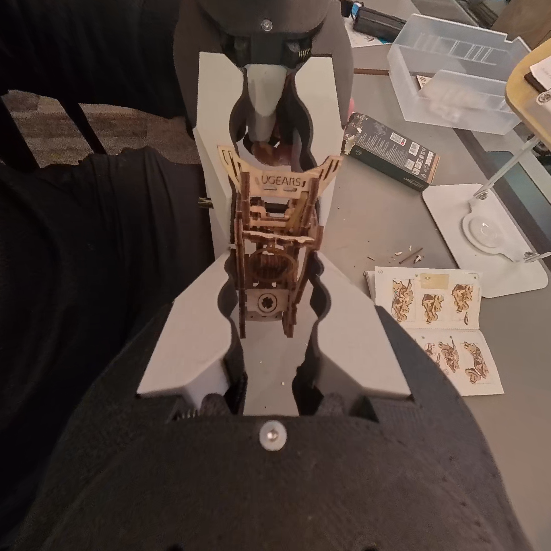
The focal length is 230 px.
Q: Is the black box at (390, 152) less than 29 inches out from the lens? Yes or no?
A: yes
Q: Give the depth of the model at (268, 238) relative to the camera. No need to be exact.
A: 5 inches from the camera.
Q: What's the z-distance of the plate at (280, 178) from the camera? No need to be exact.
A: The plate at (280, 178) sits about 4 inches away.
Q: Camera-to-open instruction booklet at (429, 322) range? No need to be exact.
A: It's 13 inches away.
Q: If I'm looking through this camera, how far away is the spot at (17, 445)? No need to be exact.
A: Maybe 7 inches.
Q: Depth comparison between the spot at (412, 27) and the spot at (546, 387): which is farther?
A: The spot at (412, 27) is farther.
